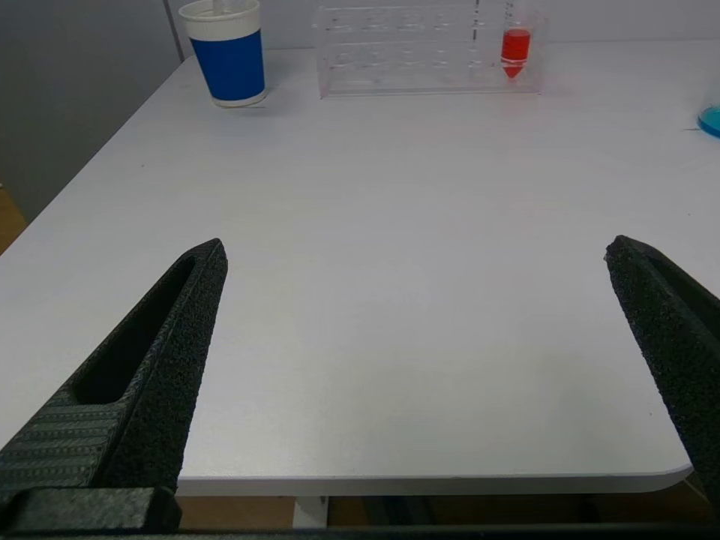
[INFO] farthest of the surface at (10, 271) and the surface at (717, 84): The surface at (717, 84)
[INFO] range to the surface at (278, 96): 555mm
[INFO] more remote of the surface at (52, 90) and the surface at (637, 465): The surface at (52, 90)
[INFO] dist the surface at (717, 84) to the surface at (485, 166): 237mm
[INFO] distance camera to the surface at (310, 349): 276mm
